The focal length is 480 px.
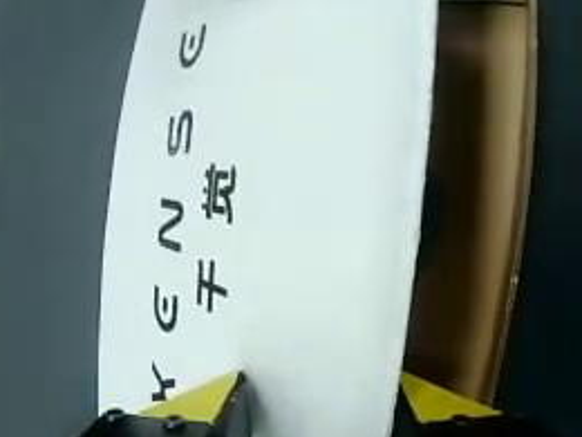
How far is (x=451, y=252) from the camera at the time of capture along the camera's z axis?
0.477 ft

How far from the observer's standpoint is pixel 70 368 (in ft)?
0.864

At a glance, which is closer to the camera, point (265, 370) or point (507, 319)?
point (265, 370)

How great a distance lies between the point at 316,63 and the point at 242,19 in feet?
0.118

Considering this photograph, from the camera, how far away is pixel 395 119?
0.091 metres

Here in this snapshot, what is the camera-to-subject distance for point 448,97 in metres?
0.147

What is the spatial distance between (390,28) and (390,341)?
64 millimetres

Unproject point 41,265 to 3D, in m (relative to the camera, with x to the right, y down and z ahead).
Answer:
(-0.166, 0.032, 0.282)

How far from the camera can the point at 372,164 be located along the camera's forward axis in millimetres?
94

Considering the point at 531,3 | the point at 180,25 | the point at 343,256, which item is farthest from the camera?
the point at 180,25

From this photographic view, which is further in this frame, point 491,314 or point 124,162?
point 124,162

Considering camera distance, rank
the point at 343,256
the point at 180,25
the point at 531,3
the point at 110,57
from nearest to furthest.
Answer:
1. the point at 343,256
2. the point at 531,3
3. the point at 180,25
4. the point at 110,57

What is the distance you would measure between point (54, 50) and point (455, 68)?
0.274m

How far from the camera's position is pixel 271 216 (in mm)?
113

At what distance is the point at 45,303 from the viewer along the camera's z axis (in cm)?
27.9

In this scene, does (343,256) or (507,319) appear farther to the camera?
(507,319)

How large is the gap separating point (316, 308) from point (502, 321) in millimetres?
70

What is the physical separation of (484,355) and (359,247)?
0.075 meters

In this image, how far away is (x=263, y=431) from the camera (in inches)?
4.40

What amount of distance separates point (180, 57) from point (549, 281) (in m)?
0.141

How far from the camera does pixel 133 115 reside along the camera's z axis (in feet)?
0.544

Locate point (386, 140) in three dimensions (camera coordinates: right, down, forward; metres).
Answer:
(0.019, -0.016, 0.092)

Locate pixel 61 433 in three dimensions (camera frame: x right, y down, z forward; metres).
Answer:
(-0.159, 0.147, 0.273)
